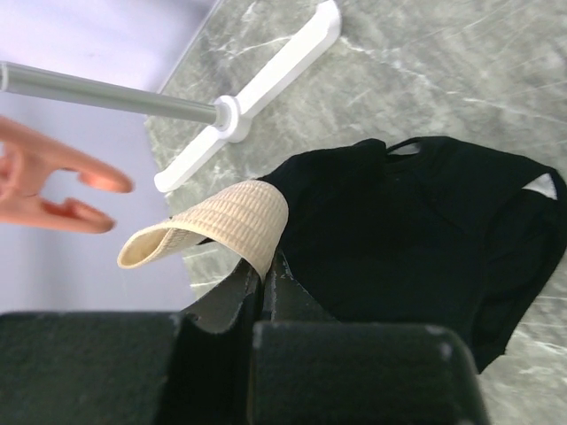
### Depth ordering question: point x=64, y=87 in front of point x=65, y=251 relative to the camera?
Yes.

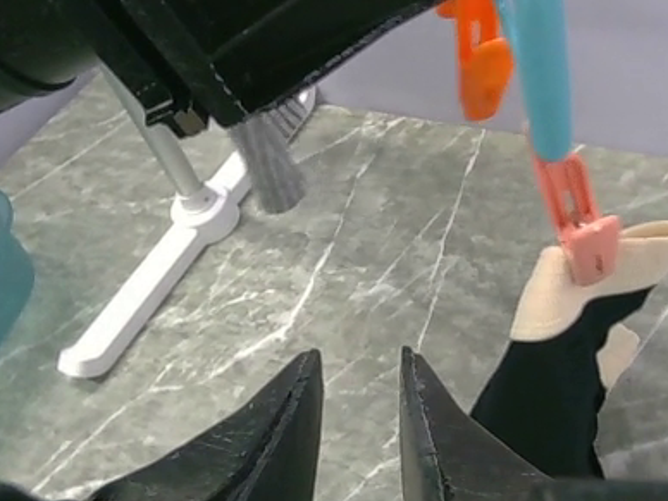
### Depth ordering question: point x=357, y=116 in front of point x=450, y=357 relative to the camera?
No.

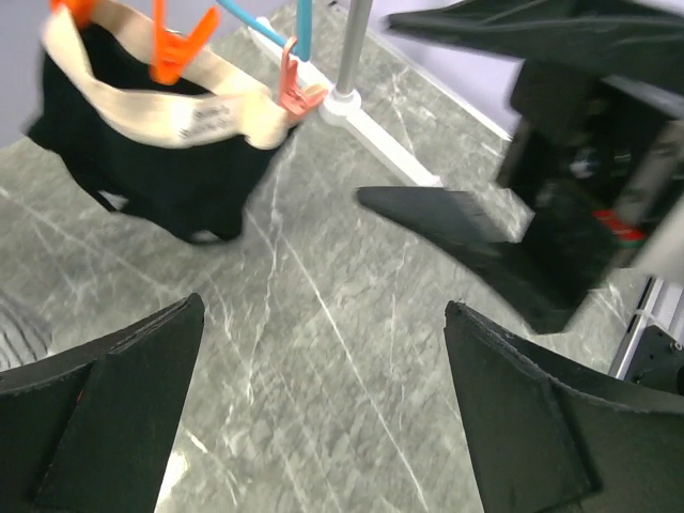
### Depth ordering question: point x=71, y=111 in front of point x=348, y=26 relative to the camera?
Yes.

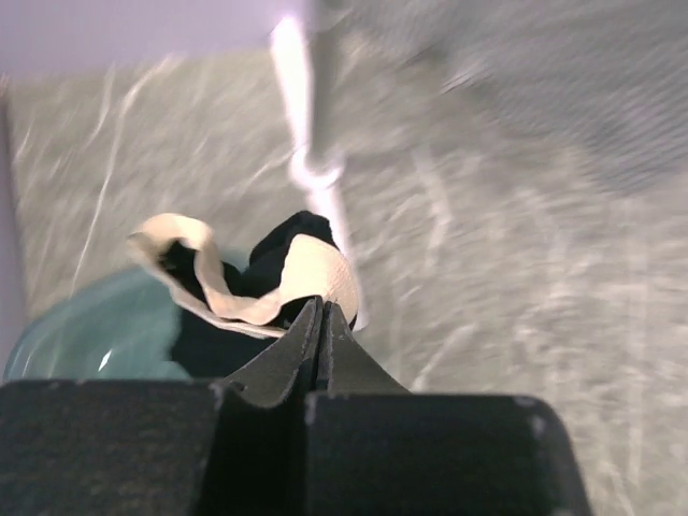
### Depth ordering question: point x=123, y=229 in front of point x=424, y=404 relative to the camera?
No.

